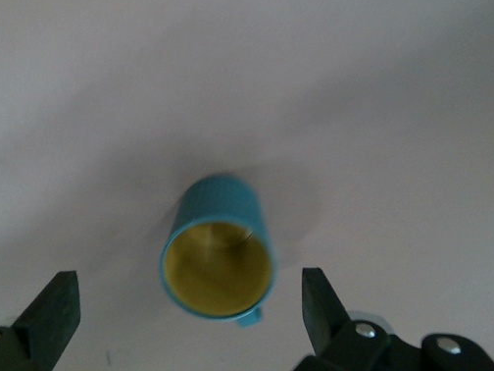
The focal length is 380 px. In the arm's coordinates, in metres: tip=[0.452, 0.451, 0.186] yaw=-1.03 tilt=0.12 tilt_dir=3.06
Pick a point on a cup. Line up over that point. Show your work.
Cup: pixel (217, 263)
Spot straight below the gripper: (216, 161)
Offset right in the picture: about 0.002 m
Offset up in the picture: about -0.078 m
Picture right, in the arm's axes = (cos(yaw), sin(yaw)) = (cos(-1.03), sin(-1.03)) = (0.515, -0.857)
Picture up, in the arm's axes = (-sin(yaw), cos(yaw)) = (0.857, 0.515)
Move = offset right * picture right + offset up * picture up = 0.002 * (0.515, -0.857) + (-0.078) * (0.857, 0.515) = (-0.066, -0.042) m
Goal = tip + move = (0.452, 0.451) + (-0.066, -0.042) = (0.386, 0.409) m
Distance to move = sqrt((-0.066)^2 + (-0.042)^2) = 0.078 m
Lined up before the move (within 0.02 m)? 0.078 >= 0.02, so no
